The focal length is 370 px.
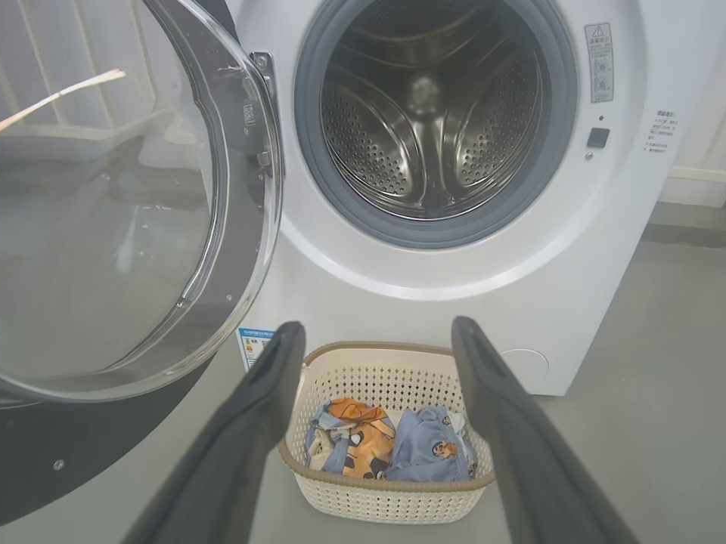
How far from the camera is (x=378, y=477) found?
501 millimetres

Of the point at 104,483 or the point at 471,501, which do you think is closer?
the point at 471,501

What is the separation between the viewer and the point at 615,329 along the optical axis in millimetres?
834

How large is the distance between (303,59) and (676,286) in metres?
1.150

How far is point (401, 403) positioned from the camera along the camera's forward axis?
629 millimetres

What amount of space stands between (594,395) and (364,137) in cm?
61.8

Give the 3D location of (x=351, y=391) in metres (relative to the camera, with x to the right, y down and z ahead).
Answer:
(-0.020, 0.198, 0.624)

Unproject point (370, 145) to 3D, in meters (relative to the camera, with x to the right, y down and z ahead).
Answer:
(0.009, -0.166, 0.492)

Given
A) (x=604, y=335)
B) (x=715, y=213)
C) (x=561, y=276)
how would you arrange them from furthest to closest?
(x=715, y=213) > (x=604, y=335) > (x=561, y=276)

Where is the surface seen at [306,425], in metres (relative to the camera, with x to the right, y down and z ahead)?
(-0.082, 0.222, 0.552)

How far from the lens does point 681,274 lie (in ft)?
3.458

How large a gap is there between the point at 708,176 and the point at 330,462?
1569mm

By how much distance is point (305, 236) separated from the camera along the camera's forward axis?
53.1cm

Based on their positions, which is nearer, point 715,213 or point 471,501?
point 471,501

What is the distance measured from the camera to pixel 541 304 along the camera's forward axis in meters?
0.540

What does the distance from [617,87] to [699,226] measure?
124.7cm

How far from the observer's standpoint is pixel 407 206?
1.712 ft

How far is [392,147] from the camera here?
49.4 centimetres

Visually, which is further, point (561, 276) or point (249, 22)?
point (561, 276)

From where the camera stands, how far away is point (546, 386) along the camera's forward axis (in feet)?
2.076

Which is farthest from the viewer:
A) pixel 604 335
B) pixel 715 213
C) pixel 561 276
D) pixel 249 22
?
pixel 715 213

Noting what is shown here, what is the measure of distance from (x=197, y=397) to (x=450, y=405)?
42.5 centimetres

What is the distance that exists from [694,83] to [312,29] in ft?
1.356
